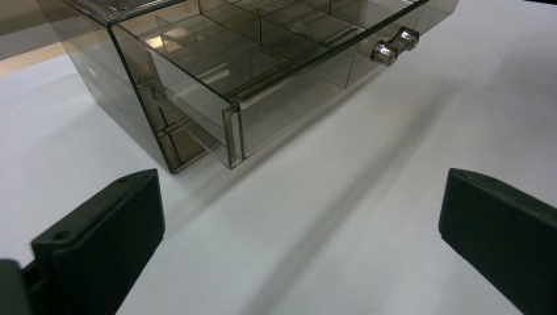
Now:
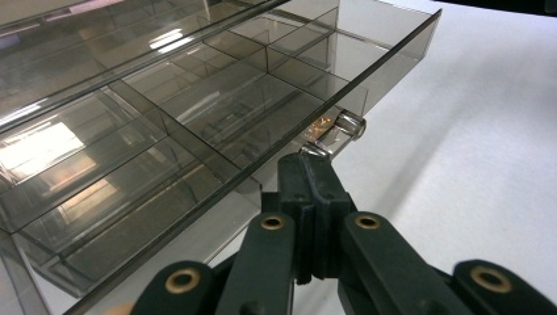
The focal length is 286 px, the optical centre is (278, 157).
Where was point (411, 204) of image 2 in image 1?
[428, 124]
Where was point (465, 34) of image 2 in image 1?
[467, 12]
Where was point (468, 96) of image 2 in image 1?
[470, 56]
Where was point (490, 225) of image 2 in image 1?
[489, 138]
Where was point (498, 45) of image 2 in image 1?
[494, 21]
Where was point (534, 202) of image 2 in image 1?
[522, 125]
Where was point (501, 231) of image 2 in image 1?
[497, 142]
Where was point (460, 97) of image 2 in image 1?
[463, 57]
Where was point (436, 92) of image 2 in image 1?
[444, 52]
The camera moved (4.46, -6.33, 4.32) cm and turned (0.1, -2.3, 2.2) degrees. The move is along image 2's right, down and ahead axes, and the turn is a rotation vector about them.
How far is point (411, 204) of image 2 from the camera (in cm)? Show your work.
In image 1: (428, 124)
Lens distortion: small
Corrected for the turn = (428, 124) rotated by (-0.1, 2.3, -2.2) degrees = (442, 118)
Shift in y = 118 - 204 = -86 px
Pixels from centre = 118 - 157 = -39 px
Depth = (focal length · move down - pixels from centre · move ahead) / shift = (286 · (-6.33) - (-39) · 4.32) / (-86) = (-1810.38 - (-168.48)) / (-86) = -1641.9 / (-86) = 19.1 cm
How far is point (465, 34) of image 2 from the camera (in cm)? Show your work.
In image 1: (467, 12)
Lens distortion: small
Corrected for the turn = (467, 12) rotated by (-0.1, 2.3, -2.2) degrees = (478, 1)
Shift in y = 1 - 34 = -33 px
Pixels from centre = 1 - 157 = -156 px
Depth = (focal length · move down - pixels from centre · move ahead) / shift = (286 · (-6.33) - (-156) · 4.32) / (-33) = (-1810.38 - (-673.92)) / (-33) = -1136.46 / (-33) = 34.4 cm
